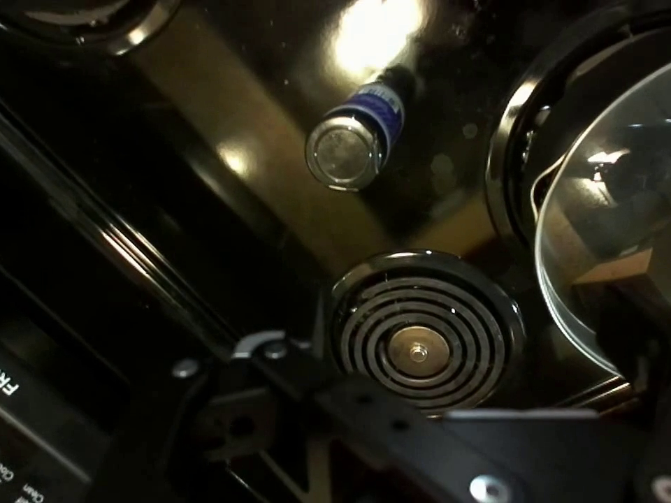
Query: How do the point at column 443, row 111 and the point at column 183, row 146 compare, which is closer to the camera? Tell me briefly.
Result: The point at column 443, row 111 is nearer the lens.
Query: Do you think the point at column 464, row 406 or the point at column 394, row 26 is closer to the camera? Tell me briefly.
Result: Pretty sure it's the point at column 394, row 26.
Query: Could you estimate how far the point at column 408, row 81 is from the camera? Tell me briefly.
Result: Close to 35.8 cm.
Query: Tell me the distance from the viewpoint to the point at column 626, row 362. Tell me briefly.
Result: Around 13.8 cm.
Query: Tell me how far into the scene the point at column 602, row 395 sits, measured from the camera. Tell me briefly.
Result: Roughly 43.5 cm.
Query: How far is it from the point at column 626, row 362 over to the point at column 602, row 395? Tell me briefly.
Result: Around 34.7 cm, point to point.
